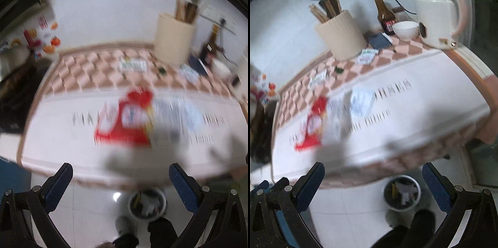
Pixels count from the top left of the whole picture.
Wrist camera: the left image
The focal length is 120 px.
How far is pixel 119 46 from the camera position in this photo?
20.48 inches

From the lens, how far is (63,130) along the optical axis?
326 millimetres

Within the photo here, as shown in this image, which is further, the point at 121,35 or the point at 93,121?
the point at 121,35

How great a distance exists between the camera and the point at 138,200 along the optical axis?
72.6 centimetres

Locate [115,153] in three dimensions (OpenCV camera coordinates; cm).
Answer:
(-2.2, 7.5, 28.9)

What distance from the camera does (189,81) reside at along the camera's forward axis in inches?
16.17

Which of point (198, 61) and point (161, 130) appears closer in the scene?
point (161, 130)

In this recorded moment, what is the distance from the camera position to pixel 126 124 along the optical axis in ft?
1.063

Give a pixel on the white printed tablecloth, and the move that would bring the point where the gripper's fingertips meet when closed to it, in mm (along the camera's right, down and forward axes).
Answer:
[57,141], offset (-194, 10, 181)

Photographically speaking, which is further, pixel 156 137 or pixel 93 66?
pixel 93 66

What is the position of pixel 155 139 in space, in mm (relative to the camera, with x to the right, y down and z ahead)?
(85, 39, 302)

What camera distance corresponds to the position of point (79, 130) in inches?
12.75

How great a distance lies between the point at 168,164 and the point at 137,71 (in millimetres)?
367

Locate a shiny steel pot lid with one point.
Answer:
(5,64)

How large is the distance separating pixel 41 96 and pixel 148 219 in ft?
3.169

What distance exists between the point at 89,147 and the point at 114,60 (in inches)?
16.25

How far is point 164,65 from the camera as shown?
0.457 meters

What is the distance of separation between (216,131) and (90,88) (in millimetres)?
476

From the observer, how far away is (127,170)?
0.268 m

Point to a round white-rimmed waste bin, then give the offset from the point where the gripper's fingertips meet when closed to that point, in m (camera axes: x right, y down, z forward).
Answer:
[146, 205], offset (0.179, 0.539, 0.544)
